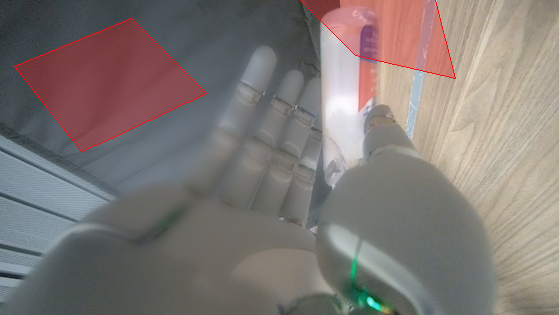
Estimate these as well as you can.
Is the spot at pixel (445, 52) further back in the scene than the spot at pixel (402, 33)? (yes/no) No.
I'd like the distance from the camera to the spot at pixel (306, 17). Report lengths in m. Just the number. 0.458
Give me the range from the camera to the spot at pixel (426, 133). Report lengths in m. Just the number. 0.359
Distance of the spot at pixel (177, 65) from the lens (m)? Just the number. 0.468
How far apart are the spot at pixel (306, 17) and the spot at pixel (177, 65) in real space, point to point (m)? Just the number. 0.325
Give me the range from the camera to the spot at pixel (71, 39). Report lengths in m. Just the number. 0.398
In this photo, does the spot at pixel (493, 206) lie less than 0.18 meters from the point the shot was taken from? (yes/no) No.
